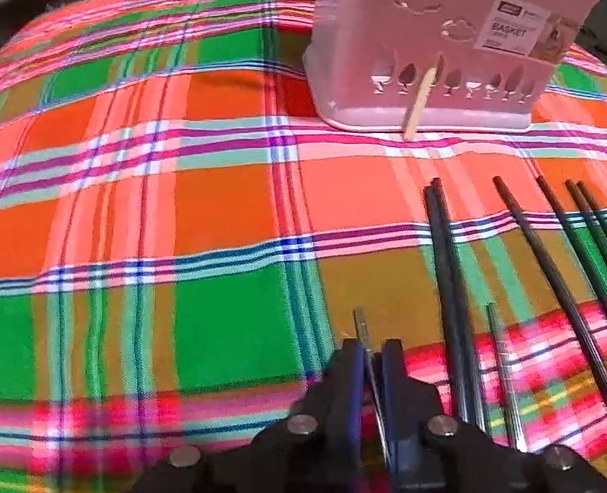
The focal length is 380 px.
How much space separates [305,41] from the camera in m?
0.24

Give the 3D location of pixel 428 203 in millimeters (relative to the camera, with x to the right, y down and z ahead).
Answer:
(56, -20, 164)

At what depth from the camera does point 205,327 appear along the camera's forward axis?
0.13 m

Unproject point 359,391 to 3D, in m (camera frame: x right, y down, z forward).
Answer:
(0.013, 0.037, 0.091)

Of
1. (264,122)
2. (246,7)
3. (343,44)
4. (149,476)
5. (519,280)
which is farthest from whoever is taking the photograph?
(246,7)

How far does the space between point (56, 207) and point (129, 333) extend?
0.08m

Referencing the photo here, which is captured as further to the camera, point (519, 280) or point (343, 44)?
point (343, 44)

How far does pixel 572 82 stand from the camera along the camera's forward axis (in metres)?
0.26

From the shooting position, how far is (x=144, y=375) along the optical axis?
0.384ft

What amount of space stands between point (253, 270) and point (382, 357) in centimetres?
5.9

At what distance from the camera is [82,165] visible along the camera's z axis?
6.65 inches

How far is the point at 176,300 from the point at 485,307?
0.390 ft

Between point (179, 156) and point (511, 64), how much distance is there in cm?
18.3

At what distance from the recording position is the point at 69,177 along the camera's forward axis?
164 mm

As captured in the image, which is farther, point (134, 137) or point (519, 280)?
point (134, 137)

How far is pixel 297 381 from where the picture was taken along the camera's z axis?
119 millimetres

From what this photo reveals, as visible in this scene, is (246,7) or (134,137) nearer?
(134,137)

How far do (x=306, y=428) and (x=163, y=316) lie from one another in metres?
0.07

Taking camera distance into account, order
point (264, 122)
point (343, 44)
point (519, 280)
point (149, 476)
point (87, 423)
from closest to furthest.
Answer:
1. point (149, 476)
2. point (87, 423)
3. point (519, 280)
4. point (343, 44)
5. point (264, 122)

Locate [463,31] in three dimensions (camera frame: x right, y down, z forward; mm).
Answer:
(73, -107, 151)

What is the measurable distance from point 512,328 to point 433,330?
3.4 centimetres

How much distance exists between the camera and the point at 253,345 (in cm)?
12.5

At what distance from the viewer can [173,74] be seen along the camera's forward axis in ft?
0.69
